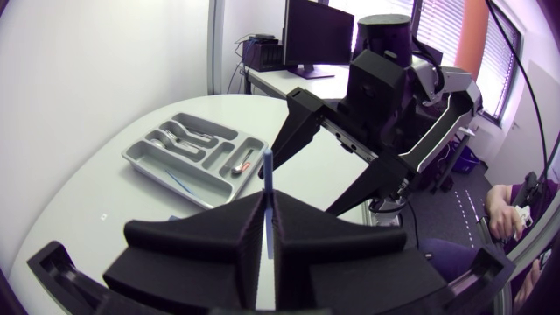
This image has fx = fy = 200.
Q: Can you tell me whether the spot at column 381, row 173 or the spot at column 262, row 131 is closer to the camera? Format: JSON
A: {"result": "spot at column 381, row 173"}
Q: Going by depth from the camera, is the spot at column 346, row 157 the nearer one relative to the spot at column 254, row 199? Format: JSON
A: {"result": false}
Q: Tell me whether the spot at column 166, row 108 is closer to the camera than the spot at column 413, row 13. Format: JSON
A: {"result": true}
Q: Camera-to-spot at column 239, row 119 range in millimeters? No need to be exact. Format: JSON
A: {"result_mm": 763}
Q: I'd like to know the distance between the spot at column 254, row 199 and the spot at column 413, row 13. In millimeters, please. No need to be exact. Format: JSON
A: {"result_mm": 2805}
Q: Distance of the spot at column 166, row 108 relative to the spot at column 346, row 157 in millimeters? No need to be exact. Format: JSON
A: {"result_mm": 772}
